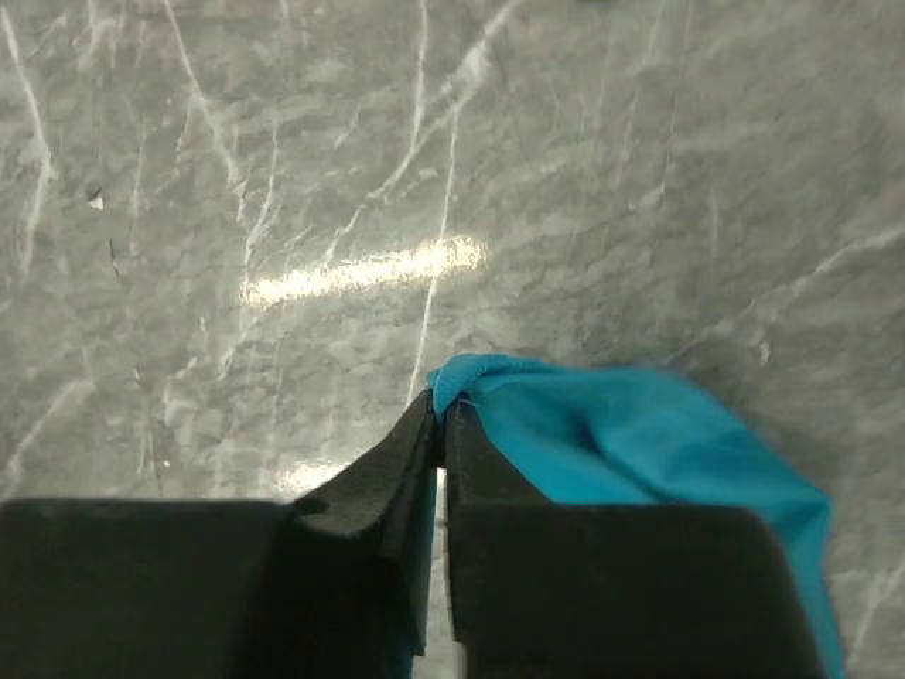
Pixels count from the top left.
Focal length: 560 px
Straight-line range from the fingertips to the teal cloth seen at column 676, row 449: 14 cm.
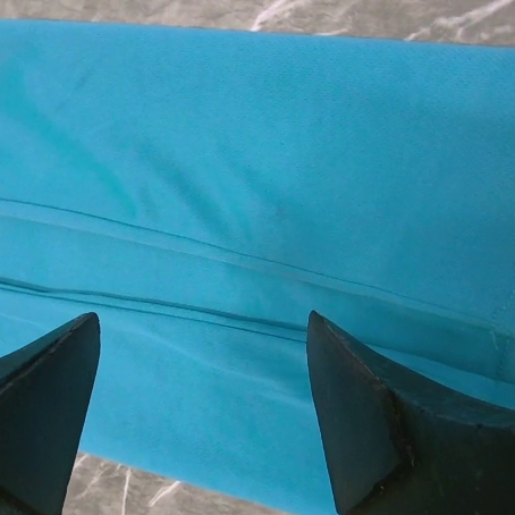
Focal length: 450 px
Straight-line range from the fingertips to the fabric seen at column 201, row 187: 9 cm.
